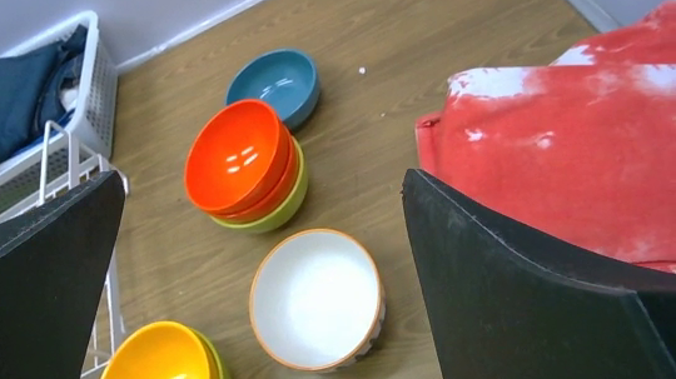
**teleop here, will the red bowl @ column 235, row 165 fit between the pads at 5.2 cm open? (Y/N)**
N

**Depth estimate for the red cloth, please. Report lengths in cm. Number only.**
37.6

**How far into the scene is the yellow bowl @ column 160, row 373, counting from the camera (cm)? Number only.**
42.2

